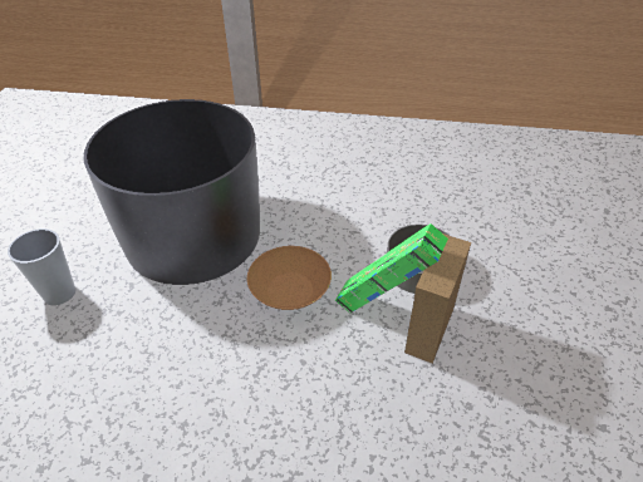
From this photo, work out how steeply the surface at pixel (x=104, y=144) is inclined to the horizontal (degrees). 89°
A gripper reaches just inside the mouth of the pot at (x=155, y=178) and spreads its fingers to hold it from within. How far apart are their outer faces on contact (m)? 0.25m
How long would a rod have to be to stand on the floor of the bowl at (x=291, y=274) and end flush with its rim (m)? 0.03m
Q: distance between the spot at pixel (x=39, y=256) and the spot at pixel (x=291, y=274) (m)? 0.39m
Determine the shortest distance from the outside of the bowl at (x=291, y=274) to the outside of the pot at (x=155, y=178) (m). 0.04m
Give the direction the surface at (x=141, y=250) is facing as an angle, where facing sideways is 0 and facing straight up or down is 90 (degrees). 4°
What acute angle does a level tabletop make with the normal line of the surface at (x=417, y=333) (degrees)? 0°
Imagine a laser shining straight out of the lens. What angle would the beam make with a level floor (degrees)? 44°
